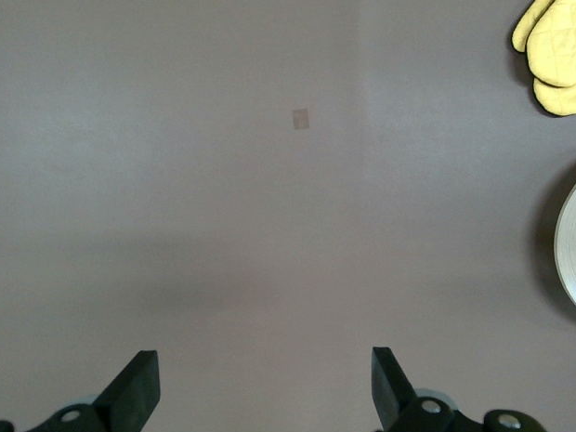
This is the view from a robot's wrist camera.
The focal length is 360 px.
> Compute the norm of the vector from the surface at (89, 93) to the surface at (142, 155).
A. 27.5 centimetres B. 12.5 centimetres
B.
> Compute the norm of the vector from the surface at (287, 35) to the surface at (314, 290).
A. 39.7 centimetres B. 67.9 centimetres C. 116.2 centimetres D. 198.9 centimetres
A.
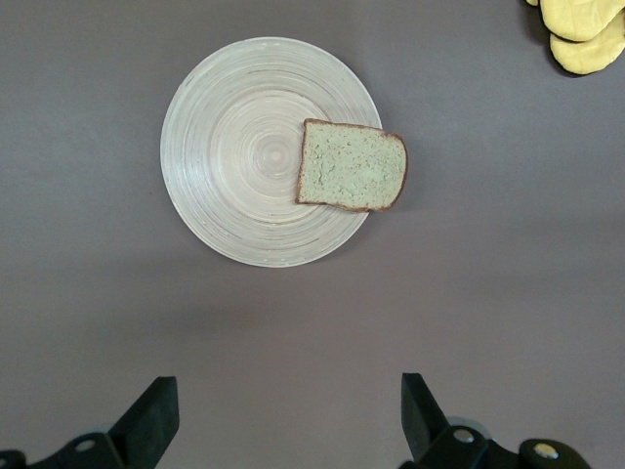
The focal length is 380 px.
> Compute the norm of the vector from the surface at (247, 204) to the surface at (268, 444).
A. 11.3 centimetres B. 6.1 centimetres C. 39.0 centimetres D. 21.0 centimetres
C.
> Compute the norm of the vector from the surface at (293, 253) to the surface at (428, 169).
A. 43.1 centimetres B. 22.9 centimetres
B.
